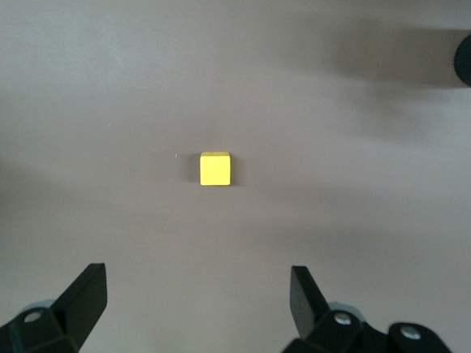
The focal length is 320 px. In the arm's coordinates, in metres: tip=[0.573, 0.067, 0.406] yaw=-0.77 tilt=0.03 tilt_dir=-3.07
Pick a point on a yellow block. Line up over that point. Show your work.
Yellow block: at (215, 162)
Going straight down, the gripper lands at: (217, 165)
Offset right in the image ≈ -0.004 m
Offset up in the image ≈ 0.004 m
Image right, in the arm's axes = (cos(yaw), sin(yaw)) = (cos(-0.77), sin(-0.77)) = (0.718, -0.696)
Image up, in the arm's axes = (-sin(yaw), cos(yaw)) = (0.696, 0.718)
Move = offset right × image right + offset up × image up = -0.004 × (0.718, -0.696) + 0.004 × (0.696, 0.718) = (0.000, 0.006) m
Target = tip + move = (0.573, 0.067) + (0.000, 0.006) = (0.573, 0.073) m
Distance to move = √(0.000² + 0.006²) = 0.006 m
Already lined up (within 0.02 m)? 0.006 < 0.02, so yes
